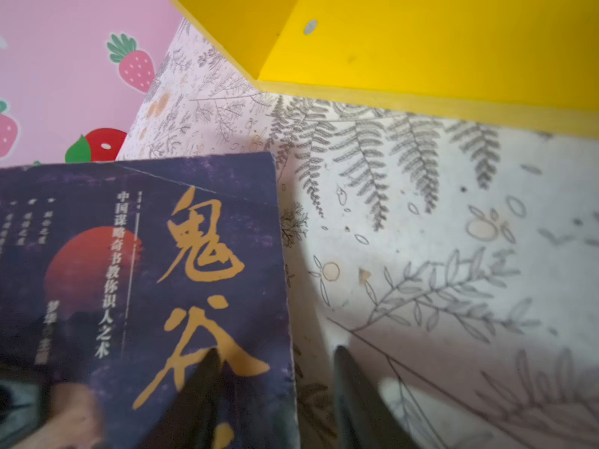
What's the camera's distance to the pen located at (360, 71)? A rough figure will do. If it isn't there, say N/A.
N/A
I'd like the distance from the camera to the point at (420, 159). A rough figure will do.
11 centimeters
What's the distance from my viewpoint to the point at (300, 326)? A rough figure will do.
11 centimeters
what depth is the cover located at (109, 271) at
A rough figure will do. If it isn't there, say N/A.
10 centimeters
